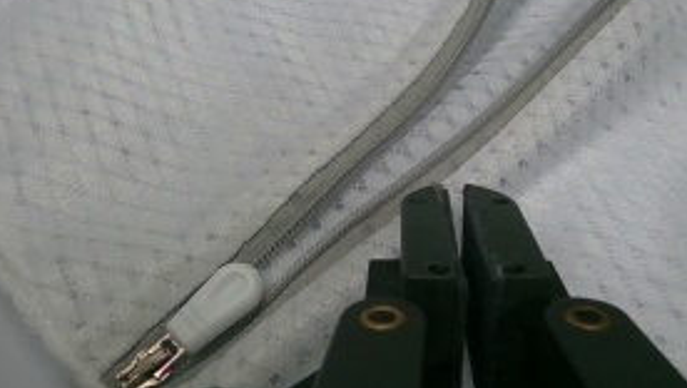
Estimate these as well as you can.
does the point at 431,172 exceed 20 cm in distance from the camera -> No.
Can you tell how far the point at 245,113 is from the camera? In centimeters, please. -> 13.8 cm.
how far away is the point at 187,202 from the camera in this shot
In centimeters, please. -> 12.6 cm.
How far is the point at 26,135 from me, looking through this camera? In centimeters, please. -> 13.9 cm.
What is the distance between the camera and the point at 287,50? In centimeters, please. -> 14.7 cm.
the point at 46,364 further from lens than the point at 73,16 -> No.
